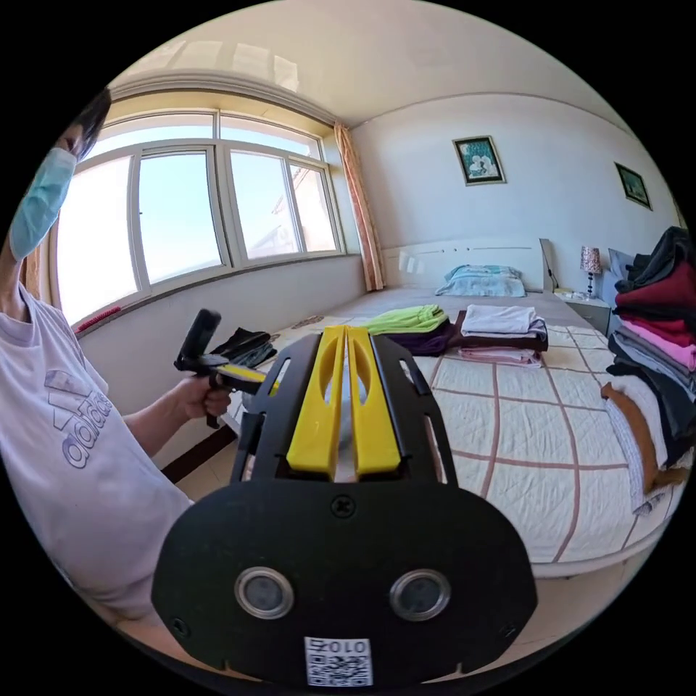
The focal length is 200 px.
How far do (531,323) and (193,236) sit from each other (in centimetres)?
198.9

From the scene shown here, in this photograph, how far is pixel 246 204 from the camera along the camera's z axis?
1336 mm

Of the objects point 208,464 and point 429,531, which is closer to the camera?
point 429,531

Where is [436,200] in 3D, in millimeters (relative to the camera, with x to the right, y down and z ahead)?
(966, -1710, 1741)

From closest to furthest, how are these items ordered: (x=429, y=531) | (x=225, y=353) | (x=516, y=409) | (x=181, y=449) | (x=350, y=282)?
(x=429, y=531) → (x=516, y=409) → (x=225, y=353) → (x=181, y=449) → (x=350, y=282)

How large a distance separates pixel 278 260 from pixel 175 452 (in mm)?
1740

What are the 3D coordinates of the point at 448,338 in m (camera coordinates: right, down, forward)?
(0.352, -0.062, 0.669)

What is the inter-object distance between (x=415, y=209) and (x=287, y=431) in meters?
2.629

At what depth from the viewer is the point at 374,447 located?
6.4cm

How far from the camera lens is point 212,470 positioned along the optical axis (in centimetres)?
114.5

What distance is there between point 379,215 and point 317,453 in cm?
275.9

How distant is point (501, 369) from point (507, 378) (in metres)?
0.056

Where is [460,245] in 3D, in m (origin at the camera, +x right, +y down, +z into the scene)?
(1.224, -1.202, 1.838)

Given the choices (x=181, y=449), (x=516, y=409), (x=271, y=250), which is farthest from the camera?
(x=271, y=250)

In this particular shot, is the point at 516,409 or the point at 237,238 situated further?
the point at 237,238

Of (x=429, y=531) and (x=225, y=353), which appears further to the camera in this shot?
(x=225, y=353)

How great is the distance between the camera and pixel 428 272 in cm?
216.9

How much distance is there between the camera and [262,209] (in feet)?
4.786

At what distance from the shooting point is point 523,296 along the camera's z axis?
4.253ft

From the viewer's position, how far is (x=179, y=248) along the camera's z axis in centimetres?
104.4

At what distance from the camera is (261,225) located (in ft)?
4.889

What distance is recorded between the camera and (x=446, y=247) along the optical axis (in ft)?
6.366

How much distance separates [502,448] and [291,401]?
42.8cm
